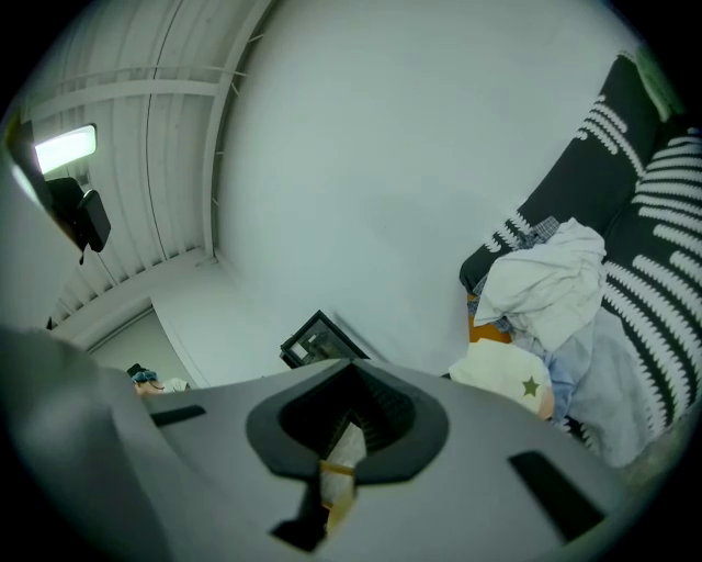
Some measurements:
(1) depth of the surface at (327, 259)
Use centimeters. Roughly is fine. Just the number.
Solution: 99
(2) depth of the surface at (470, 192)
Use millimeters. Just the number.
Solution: 533
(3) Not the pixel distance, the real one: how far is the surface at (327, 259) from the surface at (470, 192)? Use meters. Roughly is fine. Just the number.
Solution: 0.80
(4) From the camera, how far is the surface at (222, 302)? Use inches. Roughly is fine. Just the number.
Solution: 59
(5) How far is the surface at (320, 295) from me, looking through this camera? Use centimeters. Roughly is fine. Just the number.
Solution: 111
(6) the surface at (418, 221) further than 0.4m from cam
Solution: yes
